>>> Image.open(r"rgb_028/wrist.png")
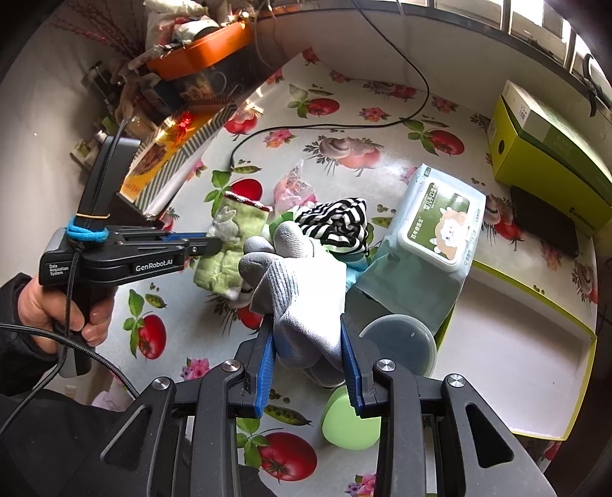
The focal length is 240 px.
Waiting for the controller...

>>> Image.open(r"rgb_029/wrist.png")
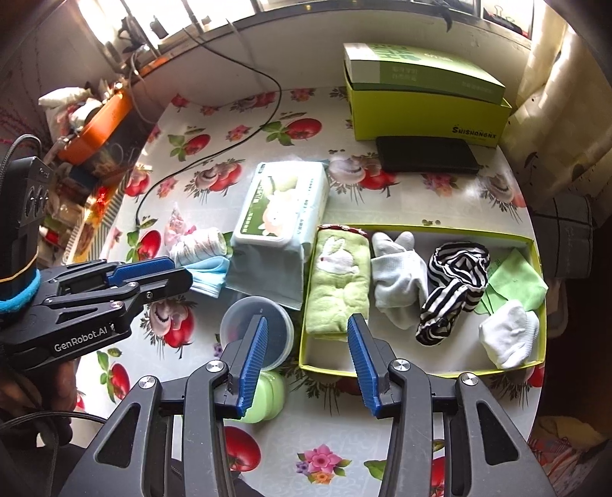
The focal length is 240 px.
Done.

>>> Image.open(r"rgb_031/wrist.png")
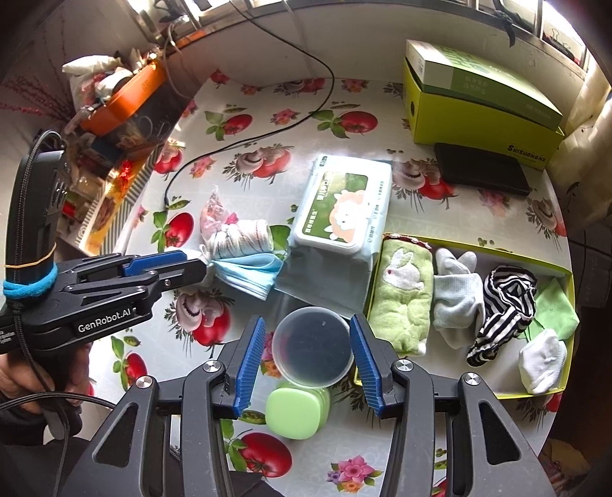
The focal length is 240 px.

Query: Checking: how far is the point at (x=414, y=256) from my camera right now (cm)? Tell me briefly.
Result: 21 cm, roughly.
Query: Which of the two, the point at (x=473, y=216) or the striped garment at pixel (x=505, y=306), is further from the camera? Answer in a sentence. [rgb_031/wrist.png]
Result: The point at (x=473, y=216) sits farther back.
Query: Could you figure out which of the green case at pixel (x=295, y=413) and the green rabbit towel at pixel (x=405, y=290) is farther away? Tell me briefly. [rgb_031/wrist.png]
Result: The green rabbit towel.
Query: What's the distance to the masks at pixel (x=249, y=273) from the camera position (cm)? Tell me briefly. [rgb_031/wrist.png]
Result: About 25 cm from the camera.
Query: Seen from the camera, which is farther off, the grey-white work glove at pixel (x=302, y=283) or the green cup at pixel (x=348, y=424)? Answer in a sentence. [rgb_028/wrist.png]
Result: It's the green cup.
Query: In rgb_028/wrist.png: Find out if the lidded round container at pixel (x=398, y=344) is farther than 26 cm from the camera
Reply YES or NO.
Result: NO
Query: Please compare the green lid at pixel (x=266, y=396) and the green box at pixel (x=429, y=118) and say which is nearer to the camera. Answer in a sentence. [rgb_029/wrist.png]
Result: The green lid is closer.
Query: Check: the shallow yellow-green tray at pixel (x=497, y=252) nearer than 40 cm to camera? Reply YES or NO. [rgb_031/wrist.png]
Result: YES
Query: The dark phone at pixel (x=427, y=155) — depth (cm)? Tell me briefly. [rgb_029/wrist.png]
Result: 30 cm or so.
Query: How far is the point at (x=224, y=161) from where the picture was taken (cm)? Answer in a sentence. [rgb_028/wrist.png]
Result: It's 38 cm away.
